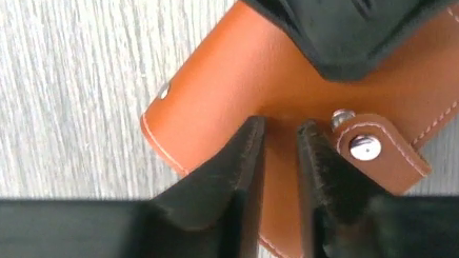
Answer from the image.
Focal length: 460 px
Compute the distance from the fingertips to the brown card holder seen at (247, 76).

1.9 cm.

